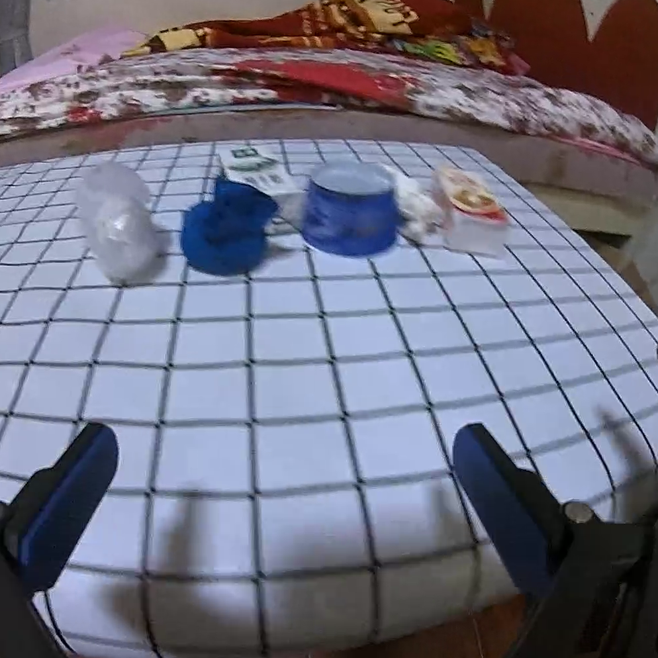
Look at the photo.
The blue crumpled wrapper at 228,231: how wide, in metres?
0.061 m
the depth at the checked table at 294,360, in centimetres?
22.1 cm
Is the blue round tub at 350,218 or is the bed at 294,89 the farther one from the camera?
the bed
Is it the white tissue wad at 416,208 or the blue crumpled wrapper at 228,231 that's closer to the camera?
the blue crumpled wrapper
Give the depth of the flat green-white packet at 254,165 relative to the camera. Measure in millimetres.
351 mm
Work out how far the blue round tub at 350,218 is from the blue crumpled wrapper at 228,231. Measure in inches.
3.5 in
